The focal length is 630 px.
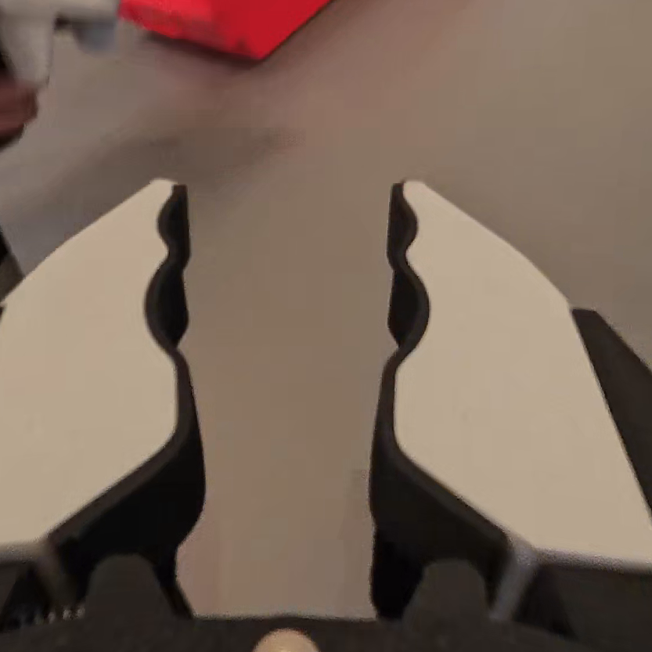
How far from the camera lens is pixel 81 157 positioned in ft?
1.480

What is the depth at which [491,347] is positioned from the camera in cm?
8.8

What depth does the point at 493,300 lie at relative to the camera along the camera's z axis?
0.315 feet

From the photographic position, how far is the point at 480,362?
0.086 metres

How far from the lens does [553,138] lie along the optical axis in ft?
0.960

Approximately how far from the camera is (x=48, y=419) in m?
0.075

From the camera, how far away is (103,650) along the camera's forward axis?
0.054 metres

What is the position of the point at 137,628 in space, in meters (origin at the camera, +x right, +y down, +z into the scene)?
(-0.016, 0.024, 0.055)

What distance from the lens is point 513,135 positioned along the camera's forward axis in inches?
11.90

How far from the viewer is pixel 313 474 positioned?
24.4 cm
